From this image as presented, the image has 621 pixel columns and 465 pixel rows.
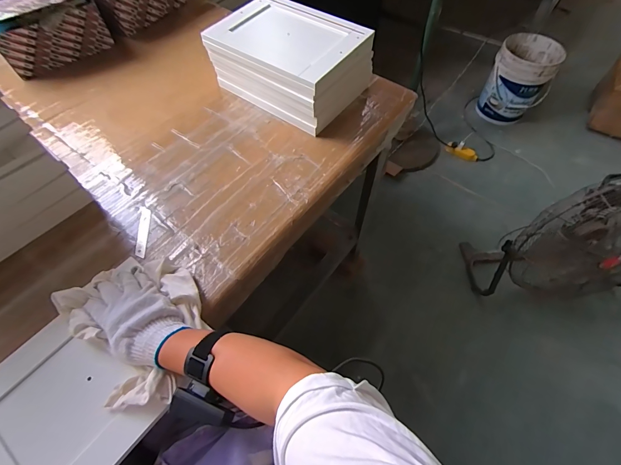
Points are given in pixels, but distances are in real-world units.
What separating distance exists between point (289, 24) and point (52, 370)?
741 mm

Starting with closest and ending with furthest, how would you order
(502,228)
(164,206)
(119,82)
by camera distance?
(164,206) < (119,82) < (502,228)

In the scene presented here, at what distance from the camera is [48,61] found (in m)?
0.759

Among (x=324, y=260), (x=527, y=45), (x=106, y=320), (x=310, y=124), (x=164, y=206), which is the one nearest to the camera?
(x=106, y=320)

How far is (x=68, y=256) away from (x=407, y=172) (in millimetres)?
1598

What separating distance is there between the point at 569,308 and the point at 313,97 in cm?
130.4

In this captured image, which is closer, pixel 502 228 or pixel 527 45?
pixel 502 228

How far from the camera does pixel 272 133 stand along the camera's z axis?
0.691 metres

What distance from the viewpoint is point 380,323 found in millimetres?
1340

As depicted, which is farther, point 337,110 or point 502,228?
point 502,228

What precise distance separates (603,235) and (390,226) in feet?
2.694

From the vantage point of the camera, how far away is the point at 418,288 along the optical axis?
4.638ft

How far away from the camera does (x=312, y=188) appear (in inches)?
24.14

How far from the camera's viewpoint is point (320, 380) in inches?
10.88

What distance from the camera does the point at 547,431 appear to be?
112.7 cm

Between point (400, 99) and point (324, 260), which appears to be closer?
point (400, 99)

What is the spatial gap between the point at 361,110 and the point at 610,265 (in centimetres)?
104.1

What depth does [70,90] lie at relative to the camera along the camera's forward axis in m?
0.749

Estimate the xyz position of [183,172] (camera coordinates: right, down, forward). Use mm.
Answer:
(-250, -118, 628)

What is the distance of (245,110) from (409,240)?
1121mm

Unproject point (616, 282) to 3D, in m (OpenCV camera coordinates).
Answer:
(1.240, 0.202, 1.288)

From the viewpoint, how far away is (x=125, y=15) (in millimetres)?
833

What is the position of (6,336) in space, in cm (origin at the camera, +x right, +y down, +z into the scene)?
(-44.3, 15.2, 46.3)
